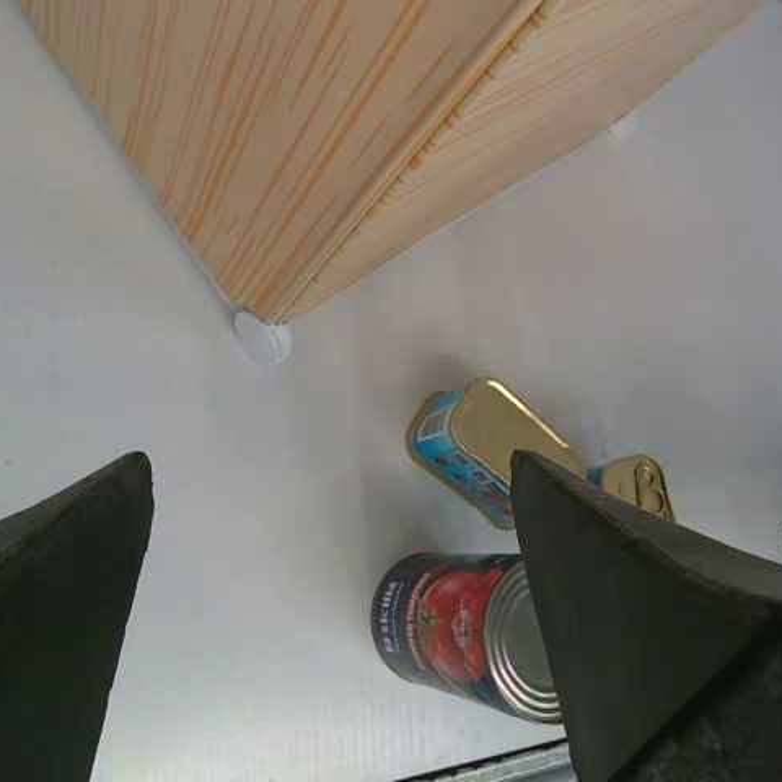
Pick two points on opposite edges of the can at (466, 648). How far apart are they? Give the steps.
True size ≈ 6.4 cm
Opposite edges: (466, 556), (466, 698)
Size in the image = 698 - 556 = 142 px
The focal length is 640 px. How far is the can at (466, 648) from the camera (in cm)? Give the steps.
Depth = focal length × true size / size in the image = 640 × 6.4 / 142 = 28.8 cm
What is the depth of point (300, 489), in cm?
36.2
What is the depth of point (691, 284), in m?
0.546
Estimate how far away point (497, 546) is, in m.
0.406
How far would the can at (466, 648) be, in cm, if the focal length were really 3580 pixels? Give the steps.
Depth = focal length × true size / size in the image = 3580 × 6.4 / 142 = 161.4 cm
